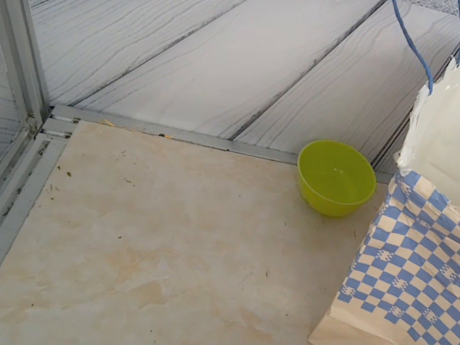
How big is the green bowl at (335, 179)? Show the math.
Physical size ~ 10.7 cm
Opposite edges: (306, 145), (358, 206)
Apparent size = sqrt((358 - 306)**2 + (206 - 145)**2) = 80 px
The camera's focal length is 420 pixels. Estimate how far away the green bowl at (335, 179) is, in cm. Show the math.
Depth = focal length * physical size / apparent size = 420 * 10.7 / 80 = 56.2 cm
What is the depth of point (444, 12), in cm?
49.6
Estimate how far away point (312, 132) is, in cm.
62.1
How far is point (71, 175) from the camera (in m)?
0.511
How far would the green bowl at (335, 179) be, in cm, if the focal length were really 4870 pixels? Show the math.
Depth = focal length * physical size / apparent size = 4870 * 10.7 / 80 = 651.4 cm
